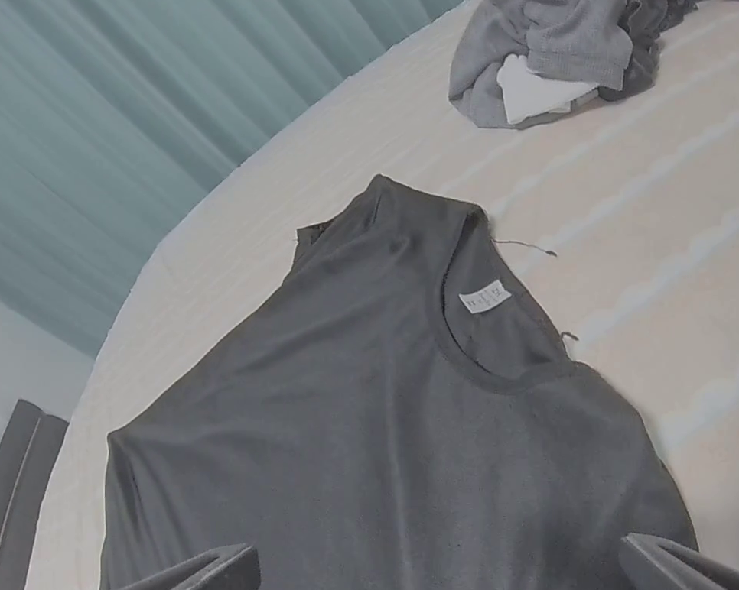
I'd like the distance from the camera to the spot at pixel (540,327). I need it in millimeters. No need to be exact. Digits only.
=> 221
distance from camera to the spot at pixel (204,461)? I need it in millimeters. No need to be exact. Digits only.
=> 361
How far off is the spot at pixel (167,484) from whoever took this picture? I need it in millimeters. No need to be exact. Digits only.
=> 385
